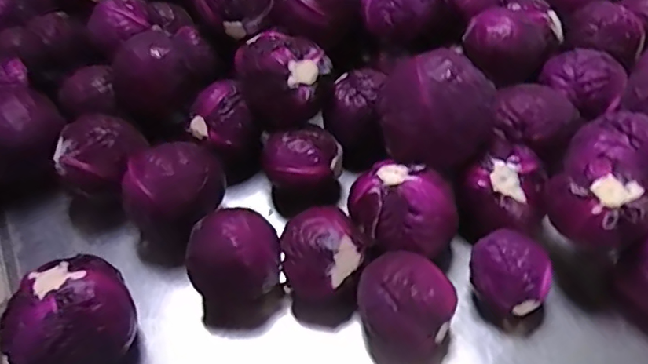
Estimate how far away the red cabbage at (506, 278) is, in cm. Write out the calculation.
Edge pixels: (511, 229), (511, 317)
Physical span ≈ 9.8 cm
Span in pixels = 317 - 229 = 88 px
Focal length ≈ 530 px
Depth = focal length × physical span / span in pixels = 530 × 9.8 / 88 = 59.0 cm
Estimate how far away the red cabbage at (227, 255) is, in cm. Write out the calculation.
Edge pixels: (235, 207), (235, 304)
Physical span ≈ 10.9 cm
Span in pixels = 304 - 207 = 97 px
Depth = focal length × physical span / span in pixels = 530 × 10.9 / 97 = 59.6 cm
